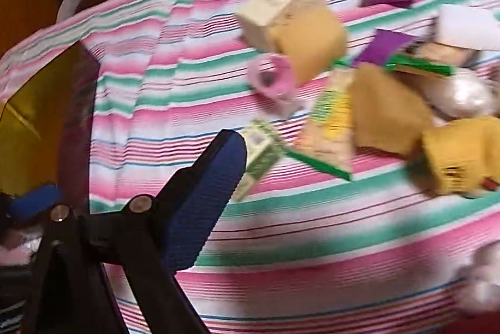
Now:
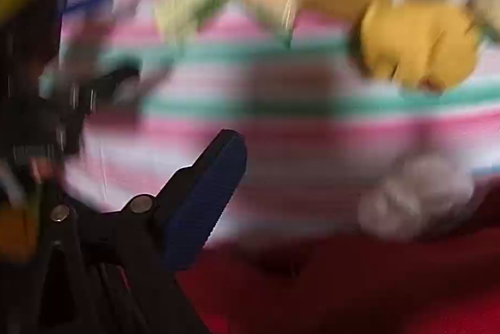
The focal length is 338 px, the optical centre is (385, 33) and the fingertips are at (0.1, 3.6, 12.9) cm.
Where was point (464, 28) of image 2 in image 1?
out of view
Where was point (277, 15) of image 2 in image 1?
[335, 160]
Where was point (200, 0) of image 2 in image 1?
[254, 159]
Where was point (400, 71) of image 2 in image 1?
[463, 180]
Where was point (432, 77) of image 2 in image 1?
[488, 178]
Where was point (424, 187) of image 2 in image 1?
out of view
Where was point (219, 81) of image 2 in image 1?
[291, 226]
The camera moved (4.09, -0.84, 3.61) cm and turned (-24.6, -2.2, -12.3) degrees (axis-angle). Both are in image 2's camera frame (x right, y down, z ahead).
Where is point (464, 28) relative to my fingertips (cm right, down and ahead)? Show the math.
In image 1: out of view, so can't triangulate
Depth by eye ~ 18.9 cm
Right of the camera = (x - centre x) * depth / focal length = (464 - 385) * 18.9 / 338 = 4.4 cm
Down from the camera = (y - centre y) * depth / focal length = (28 - 33) * 18.9 / 338 = -0.3 cm
Offset = (right, down, depth) - fingertips = (4.4, -0.3, 18.9) - (0.1, 3.6, 12.9) = (4.3, -3.9, 6.0) cm
Between the fingers? no
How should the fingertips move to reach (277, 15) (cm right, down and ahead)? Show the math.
In image 1: (335, 160)
Lens distortion: small
Corrected for the turn = (335, 160) rotated by (24.6, 2.2, 12.3) degrees = (342, -1)
Disparity in x = 342 - 277 = 65 px
Pixels from centre = 342 - 385 = -43 px
Depth = (focal length * move right - pixels from centre * move ahead) / disparity = (338 * 4.09 - (-43) * 3.61) / 65 = (1382.42 - (-155.23)) / 65 = 1537.65 / 65 = 23.7 cm
Right of the camera ~ -7.9 cm
Down from the camera ~ -1.3 cm
Offset = (right, down, depth) - fingertips = (-7.9, -1.3, 23.7) - (0.1, 3.6, 12.9) = (-8.0, -4.9, 10.8) cm
Between the fingers? no
